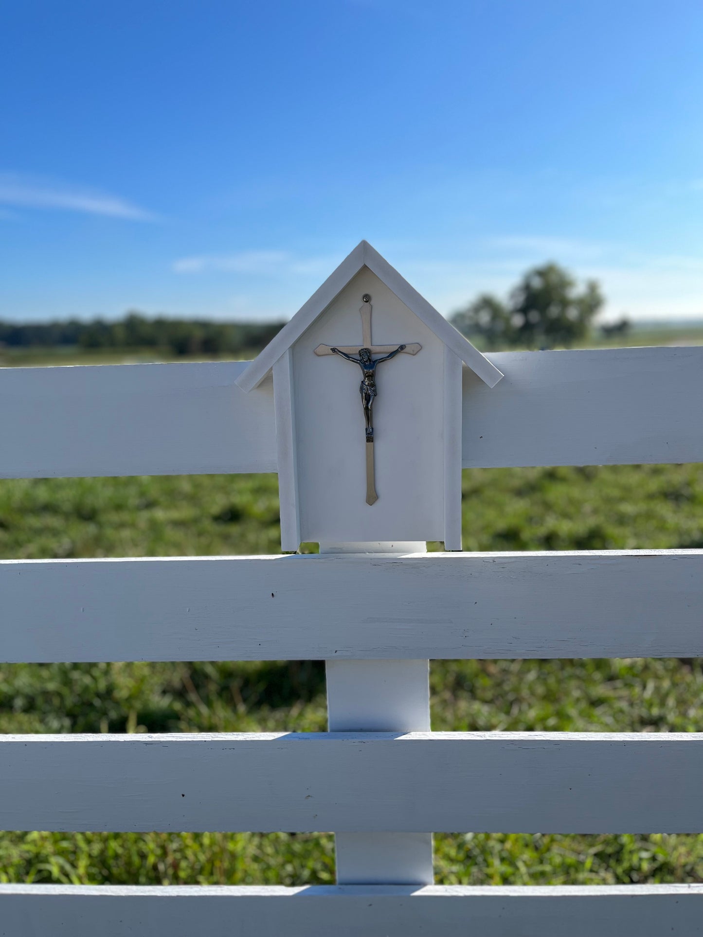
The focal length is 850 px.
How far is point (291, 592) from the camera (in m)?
1.177
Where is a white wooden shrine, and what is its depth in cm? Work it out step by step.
Position in the image: (397, 412)
Endpoints: (364, 241), (372, 541)
Size in the image = sqrt((372 - 364)**2 + (541 - 241)**2) = 300 px
Real size ~ 39.0 cm
Distance from the camera = focal length * real size / size in the image = 850 * 39.0 / 300 = 110.5 cm
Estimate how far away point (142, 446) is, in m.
1.179
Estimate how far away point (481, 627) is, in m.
1.173
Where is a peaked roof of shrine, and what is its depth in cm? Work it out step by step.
Position in the image: (333, 291)
Endpoints: (272, 338), (476, 347)
Size in the image = sqrt((476 - 272)**2 + (347 - 338)**2) = 204 px
Real size ~ 25.3 cm
Distance from the camera = focal length * real size / size in the image = 850 * 25.3 / 204 = 105.4 cm
